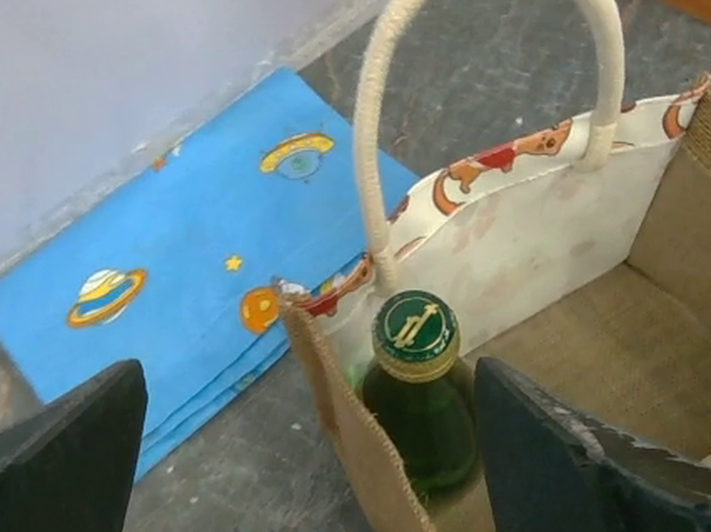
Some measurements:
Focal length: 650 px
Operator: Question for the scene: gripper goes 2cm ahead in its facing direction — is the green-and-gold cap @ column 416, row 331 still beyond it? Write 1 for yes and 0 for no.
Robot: 1
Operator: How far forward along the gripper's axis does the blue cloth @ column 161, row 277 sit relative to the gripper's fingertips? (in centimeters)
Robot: 20.5cm along the approach axis.
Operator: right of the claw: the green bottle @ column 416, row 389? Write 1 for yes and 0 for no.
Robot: 1
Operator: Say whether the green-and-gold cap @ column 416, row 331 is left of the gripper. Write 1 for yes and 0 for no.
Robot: 0
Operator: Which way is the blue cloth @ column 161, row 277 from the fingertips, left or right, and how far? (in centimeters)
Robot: Around 10.1cm left.
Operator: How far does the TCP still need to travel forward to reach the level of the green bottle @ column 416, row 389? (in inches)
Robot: Around 1.4in to go.
